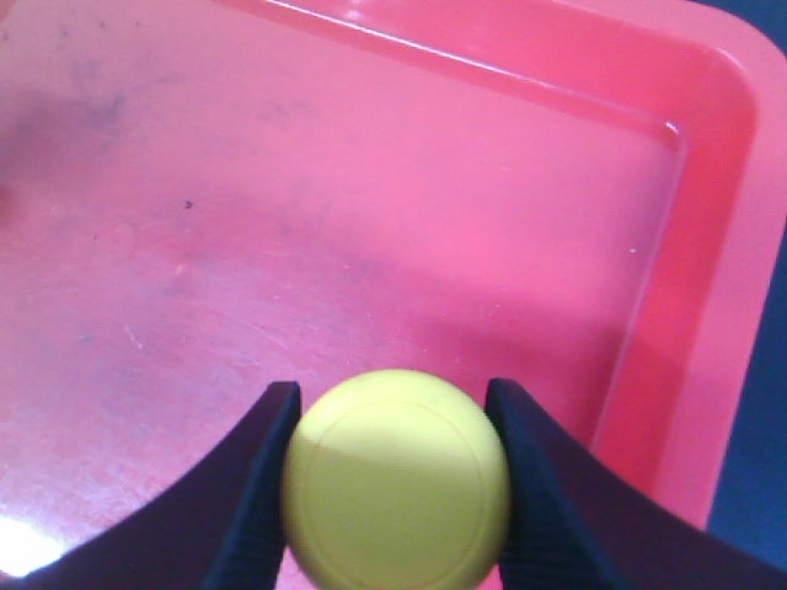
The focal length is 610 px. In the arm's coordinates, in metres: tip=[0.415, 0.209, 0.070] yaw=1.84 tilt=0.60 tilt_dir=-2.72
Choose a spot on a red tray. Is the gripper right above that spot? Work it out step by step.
Red tray: at (469, 191)
Spot straight below the gripper: (392, 428)
Gap right in the picture ≈ 0.019 m
Gap up in the picture ≈ 0.081 m
Picture right, in the arm's axes = (cos(yaw), sin(yaw)) = (cos(1.84), sin(1.84)) = (-0.266, 0.964)
Picture up, in the arm's axes = (-sin(yaw), cos(yaw)) = (-0.964, -0.266)
Move = gap right * picture right + gap up * picture up = 0.019 * (-0.266, 0.964) + 0.081 * (-0.964, -0.266) = (-0.083, -0.003) m
Goal = tip + move = (0.415, 0.209) + (-0.083, -0.003) = (0.332, 0.206) m
Length of the move = sqrt((-0.083)^2 + (-0.003)^2) = 0.083 m
Lined up (within 0.02 m)? 0.083 >= 0.02, so no
